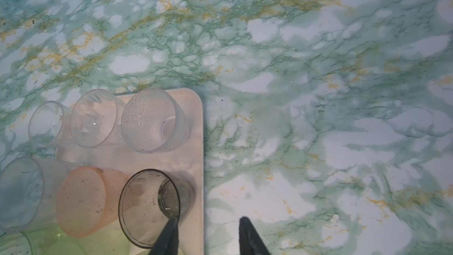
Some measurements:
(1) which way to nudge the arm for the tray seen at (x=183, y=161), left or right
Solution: Left.
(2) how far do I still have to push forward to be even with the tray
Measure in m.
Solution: 0.159 metres.
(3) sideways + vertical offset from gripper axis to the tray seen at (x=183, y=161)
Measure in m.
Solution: Left 0.033 metres; down 0.083 metres.
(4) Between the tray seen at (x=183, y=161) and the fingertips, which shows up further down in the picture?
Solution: The fingertips.
